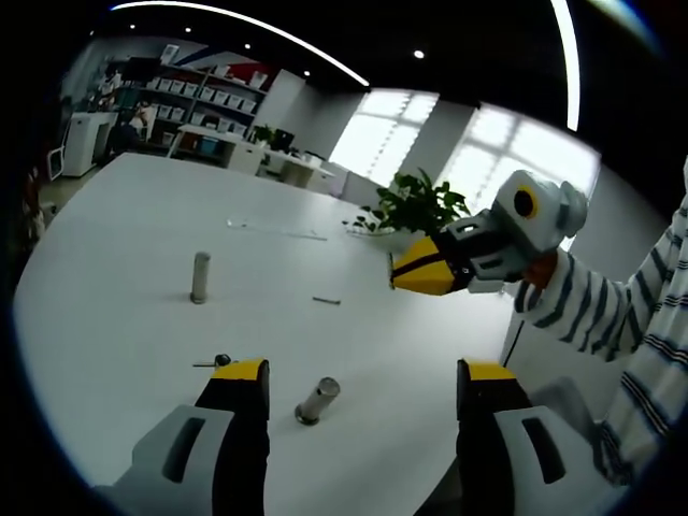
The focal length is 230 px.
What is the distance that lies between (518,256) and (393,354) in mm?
248

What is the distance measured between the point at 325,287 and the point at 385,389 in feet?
0.731

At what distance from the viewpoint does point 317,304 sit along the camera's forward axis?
36.9 cm

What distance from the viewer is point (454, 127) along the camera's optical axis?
95.25 inches

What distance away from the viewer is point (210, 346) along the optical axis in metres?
0.197

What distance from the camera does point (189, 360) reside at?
6.60 inches

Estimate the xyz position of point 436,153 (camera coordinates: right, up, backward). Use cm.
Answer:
(100.3, 143.0, -259.7)

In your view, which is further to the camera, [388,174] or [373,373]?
[388,174]

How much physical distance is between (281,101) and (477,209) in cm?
476.6

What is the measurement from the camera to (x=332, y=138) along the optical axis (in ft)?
13.715

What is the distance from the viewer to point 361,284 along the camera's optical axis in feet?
1.691

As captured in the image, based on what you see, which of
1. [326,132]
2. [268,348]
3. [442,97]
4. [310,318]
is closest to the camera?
[268,348]

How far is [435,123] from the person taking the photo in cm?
259.8

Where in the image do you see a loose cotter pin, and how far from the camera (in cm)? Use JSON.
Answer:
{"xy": [326, 301], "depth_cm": 39.0}

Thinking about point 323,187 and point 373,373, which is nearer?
point 373,373

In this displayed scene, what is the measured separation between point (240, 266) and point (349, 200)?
147.9 cm

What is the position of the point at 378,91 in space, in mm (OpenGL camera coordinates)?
(371, 3296, -3472)

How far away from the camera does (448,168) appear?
99.67 inches
